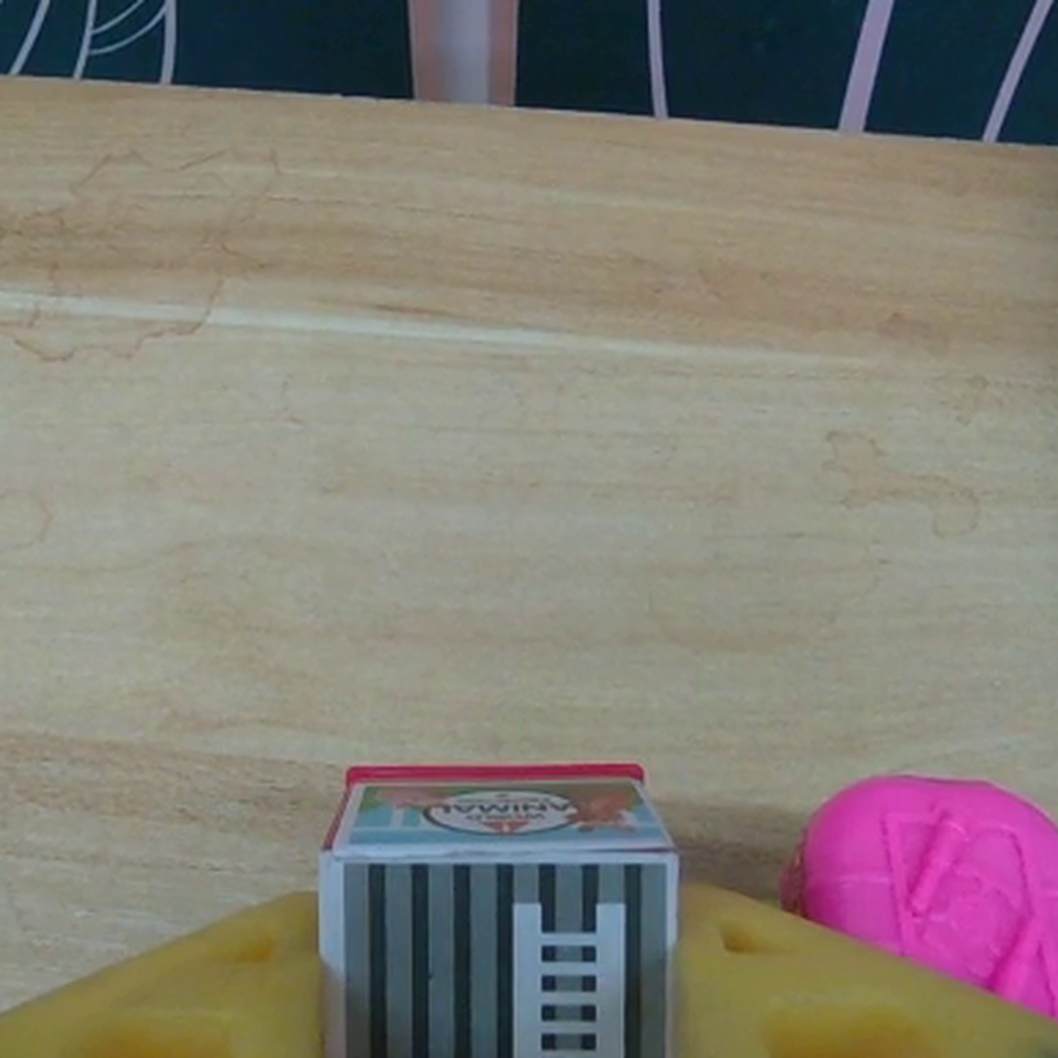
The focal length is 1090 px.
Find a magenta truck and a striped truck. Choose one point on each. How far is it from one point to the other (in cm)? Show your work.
Magenta truck: at (954, 902), depth ~ 9.4 cm
Striped truck: at (496, 957), depth ~ 7.9 cm
Offset in the image plane ~ 4.0 cm
Depth offset = 9.4 - 7.9 = 1.5 cm
Distance = sqrt(offset in the image plane**2 + depth offset**2) = sqrt(4.0**2 + 1.5**2) = 4.3 cm
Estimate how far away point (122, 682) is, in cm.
13.9
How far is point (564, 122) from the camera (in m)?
0.190
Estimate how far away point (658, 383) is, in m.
0.162
